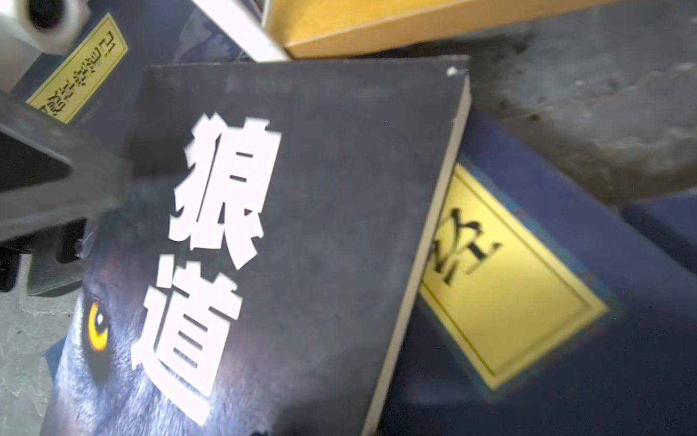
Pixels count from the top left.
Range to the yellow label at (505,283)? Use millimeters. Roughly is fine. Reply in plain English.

Roughly 87mm.

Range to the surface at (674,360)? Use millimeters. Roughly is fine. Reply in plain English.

Roughly 71mm.

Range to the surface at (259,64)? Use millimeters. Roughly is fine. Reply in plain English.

Roughly 120mm.

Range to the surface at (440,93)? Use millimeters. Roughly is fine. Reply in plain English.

Roughly 91mm.

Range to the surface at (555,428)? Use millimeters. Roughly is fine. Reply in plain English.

Roughly 75mm.

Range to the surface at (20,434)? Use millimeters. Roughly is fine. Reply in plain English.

Roughly 214mm.

